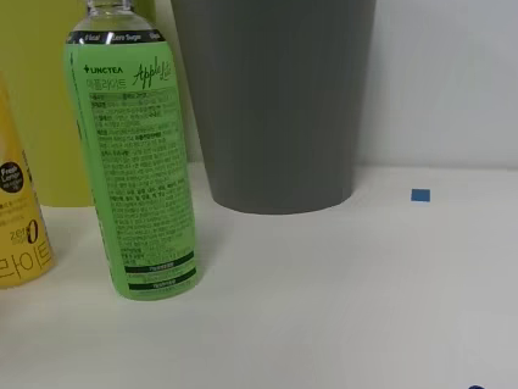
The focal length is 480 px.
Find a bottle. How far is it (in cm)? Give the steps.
Position in the image: (122, 83)
Endpoints: (79, 132), (179, 111)
Size in pixels = √((179 − 79)² + (132 − 111)²) = 102 px
Real size ≈ 6.0 cm
Distance = focal length × real size ÷ size in pixels = 480 × 6.0 ÷ 102 = 28.2 cm
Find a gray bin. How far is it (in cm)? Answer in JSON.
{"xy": [274, 53], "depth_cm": 38.8}
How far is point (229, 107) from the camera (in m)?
0.420
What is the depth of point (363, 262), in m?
0.370
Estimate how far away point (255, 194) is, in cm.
45.8
